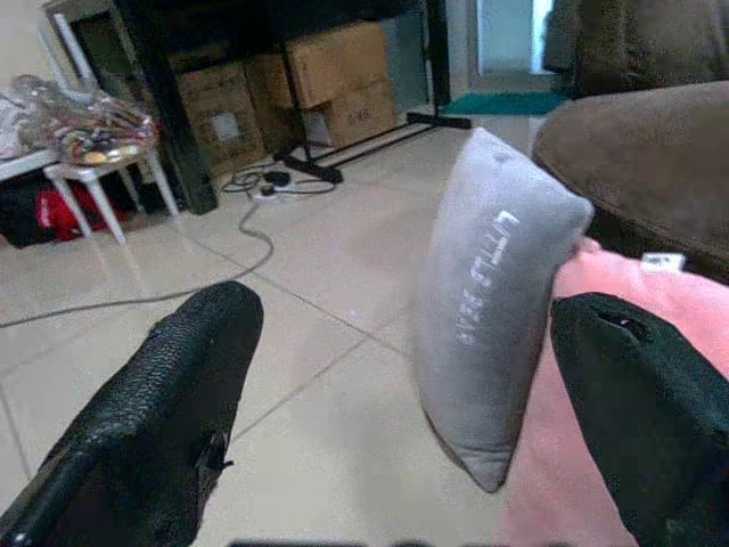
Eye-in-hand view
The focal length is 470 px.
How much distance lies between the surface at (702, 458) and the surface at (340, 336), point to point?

~33.9 inches

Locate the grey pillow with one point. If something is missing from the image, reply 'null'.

(489, 319)

